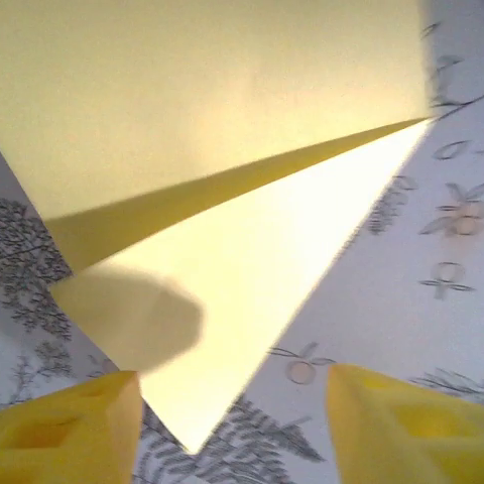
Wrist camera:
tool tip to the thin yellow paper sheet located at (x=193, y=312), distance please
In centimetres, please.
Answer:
3.5 cm
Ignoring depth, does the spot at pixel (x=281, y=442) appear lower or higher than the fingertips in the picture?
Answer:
lower
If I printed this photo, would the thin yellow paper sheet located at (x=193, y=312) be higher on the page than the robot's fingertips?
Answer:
yes
